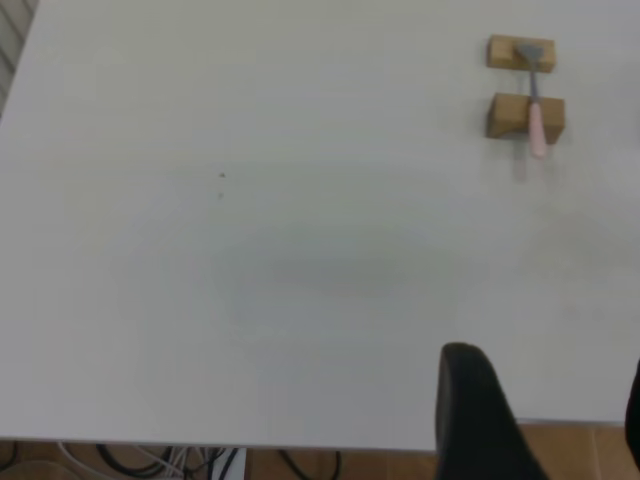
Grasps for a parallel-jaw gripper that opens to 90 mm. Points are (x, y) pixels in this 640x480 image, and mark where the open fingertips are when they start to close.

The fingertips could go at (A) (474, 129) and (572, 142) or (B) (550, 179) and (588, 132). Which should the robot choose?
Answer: A

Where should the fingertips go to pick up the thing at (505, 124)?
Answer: [[474, 123], [552, 152]]

